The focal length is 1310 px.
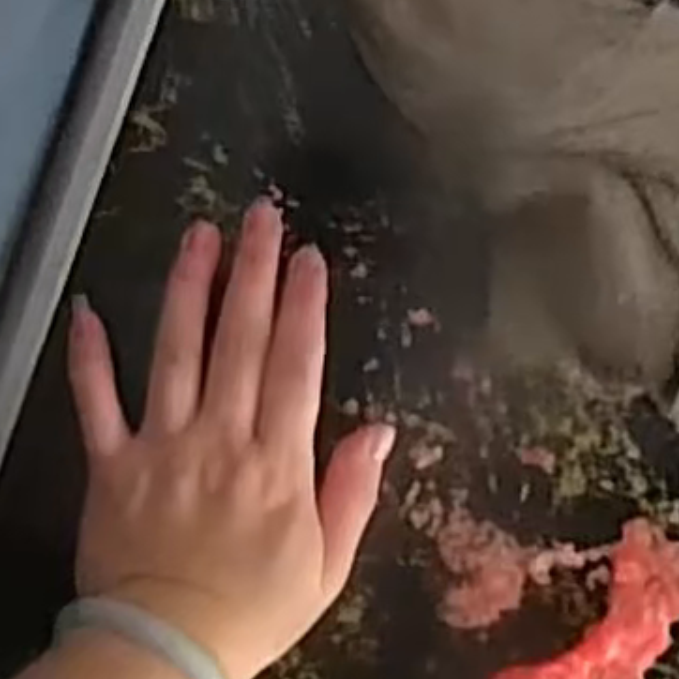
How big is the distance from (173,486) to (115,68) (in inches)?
5.81

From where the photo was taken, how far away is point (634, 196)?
0.416m

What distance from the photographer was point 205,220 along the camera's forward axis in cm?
46.3

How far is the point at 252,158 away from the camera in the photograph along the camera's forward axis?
462 mm

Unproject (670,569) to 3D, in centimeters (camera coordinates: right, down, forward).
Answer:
(12.0, 8.3, 48.2)

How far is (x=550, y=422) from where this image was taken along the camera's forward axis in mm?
479

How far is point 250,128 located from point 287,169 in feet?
0.066

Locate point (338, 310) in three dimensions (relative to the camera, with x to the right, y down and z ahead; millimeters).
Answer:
(0, -11, 467)

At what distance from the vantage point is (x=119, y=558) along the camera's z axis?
44.9 centimetres

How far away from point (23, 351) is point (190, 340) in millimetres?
62

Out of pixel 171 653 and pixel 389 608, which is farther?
pixel 389 608

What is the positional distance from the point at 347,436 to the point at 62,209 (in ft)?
0.428

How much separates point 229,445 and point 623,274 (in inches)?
5.58

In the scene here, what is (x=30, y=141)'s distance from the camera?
1.429 ft

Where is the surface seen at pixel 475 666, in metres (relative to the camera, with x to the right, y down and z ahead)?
(0.049, 0.119, 0.485)

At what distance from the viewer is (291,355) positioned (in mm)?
451

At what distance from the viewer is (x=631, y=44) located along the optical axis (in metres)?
0.429

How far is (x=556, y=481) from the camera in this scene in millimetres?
480

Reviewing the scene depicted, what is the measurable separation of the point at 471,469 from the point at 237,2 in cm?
18.7

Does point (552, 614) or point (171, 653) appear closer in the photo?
point (171, 653)
